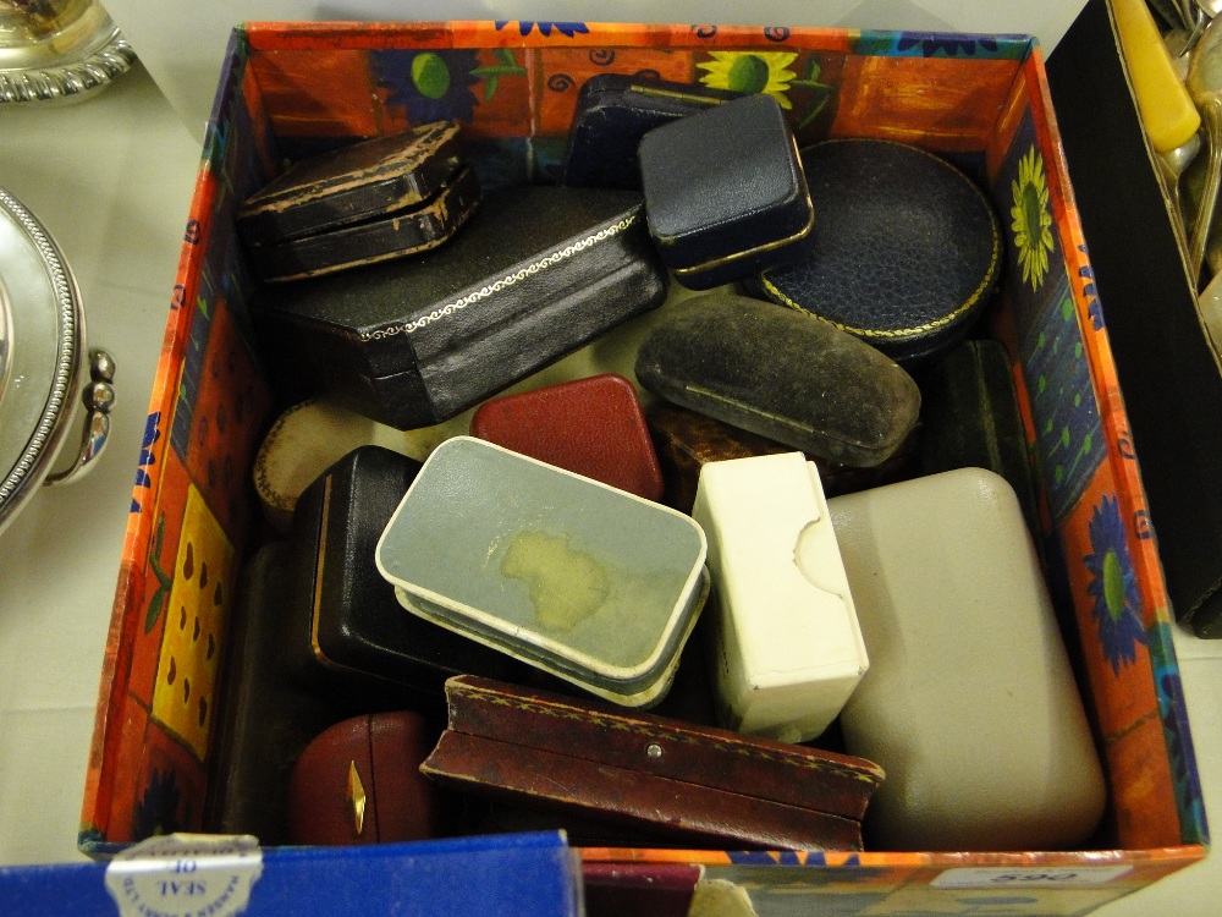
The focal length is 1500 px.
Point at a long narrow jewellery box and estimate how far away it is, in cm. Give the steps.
Position in the image: (648, 770)
Edges: (442, 734), (864, 811)
Size in pixels = √((864 - 442)² + (811 - 734)²) = 429 px
Actual size ≈ 11.0 cm
Distance from the camera = focal length · actual size / size in pixels = 1500 · 11.0 / 429 = 38.5 cm
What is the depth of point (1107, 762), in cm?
42.1
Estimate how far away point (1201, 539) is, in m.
0.462
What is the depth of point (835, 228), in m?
0.496
